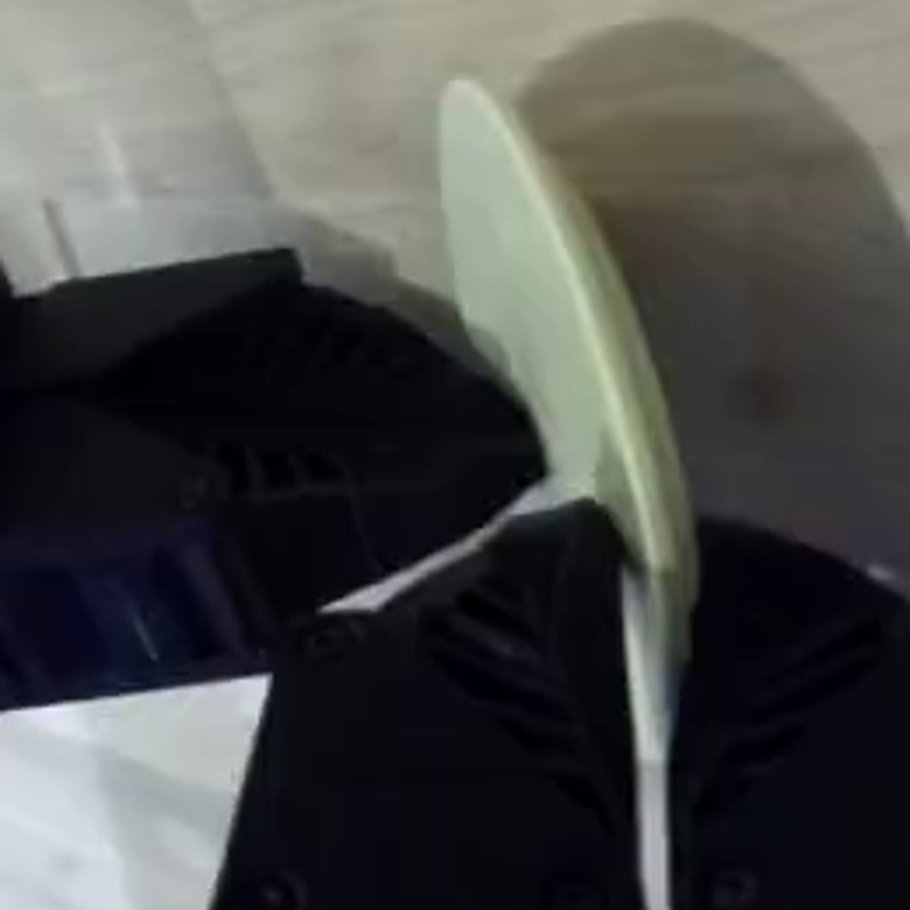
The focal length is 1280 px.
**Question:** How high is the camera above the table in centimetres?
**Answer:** Approx. 19.3 centimetres

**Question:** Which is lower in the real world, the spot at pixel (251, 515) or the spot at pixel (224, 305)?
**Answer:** The spot at pixel (224, 305)

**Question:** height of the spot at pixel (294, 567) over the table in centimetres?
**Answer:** Approx. 6.5 centimetres

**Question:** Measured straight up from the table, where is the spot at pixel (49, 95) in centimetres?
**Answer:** Approx. 0.0 centimetres

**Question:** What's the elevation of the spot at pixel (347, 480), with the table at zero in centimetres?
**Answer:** Approx. 5.4 centimetres

